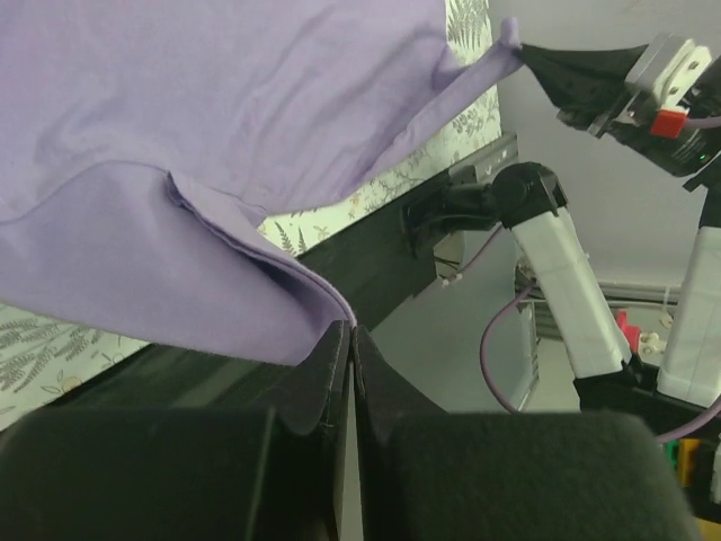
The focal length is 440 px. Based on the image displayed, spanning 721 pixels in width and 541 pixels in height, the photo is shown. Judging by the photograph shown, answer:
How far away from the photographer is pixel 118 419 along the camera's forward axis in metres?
0.033

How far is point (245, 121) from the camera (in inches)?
13.54

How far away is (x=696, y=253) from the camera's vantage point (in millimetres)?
418

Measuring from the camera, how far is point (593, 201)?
0.761 meters

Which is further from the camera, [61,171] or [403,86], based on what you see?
[403,86]

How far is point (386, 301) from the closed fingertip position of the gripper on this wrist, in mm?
370

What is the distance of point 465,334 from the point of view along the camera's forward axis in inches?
27.46

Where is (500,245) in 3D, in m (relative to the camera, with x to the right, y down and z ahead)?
(0.264, -0.052, 0.780)

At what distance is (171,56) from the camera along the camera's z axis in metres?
0.294

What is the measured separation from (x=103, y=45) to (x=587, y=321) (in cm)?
51.3

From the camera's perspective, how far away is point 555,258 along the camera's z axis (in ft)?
1.644

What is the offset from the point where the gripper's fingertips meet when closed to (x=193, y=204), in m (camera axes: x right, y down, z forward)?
(-0.095, -0.061, 0.120)

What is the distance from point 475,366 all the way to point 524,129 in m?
0.424

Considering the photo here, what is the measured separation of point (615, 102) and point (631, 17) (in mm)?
359

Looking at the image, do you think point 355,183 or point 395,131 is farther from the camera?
point 395,131

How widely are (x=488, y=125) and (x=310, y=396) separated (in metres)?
0.714

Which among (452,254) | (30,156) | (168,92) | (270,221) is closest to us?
(30,156)

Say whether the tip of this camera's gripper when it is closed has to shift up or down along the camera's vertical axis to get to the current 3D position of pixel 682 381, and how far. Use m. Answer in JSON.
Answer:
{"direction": "down", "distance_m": 0.091}

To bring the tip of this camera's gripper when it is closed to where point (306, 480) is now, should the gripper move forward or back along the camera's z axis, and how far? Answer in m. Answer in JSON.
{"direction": "back", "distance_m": 0.097}

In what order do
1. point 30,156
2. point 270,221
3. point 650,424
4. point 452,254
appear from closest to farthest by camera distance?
point 30,156, point 270,221, point 650,424, point 452,254

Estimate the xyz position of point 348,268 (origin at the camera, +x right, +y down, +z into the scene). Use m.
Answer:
(-0.003, -0.006, 0.457)

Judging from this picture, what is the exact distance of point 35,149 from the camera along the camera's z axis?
9.40 inches

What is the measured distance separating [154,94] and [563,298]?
45.6 centimetres

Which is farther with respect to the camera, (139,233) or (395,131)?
(395,131)

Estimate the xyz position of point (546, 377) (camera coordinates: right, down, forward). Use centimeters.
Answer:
(46.6, 24.4, 104.8)

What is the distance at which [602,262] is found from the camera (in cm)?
79.3

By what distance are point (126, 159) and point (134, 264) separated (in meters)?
0.072
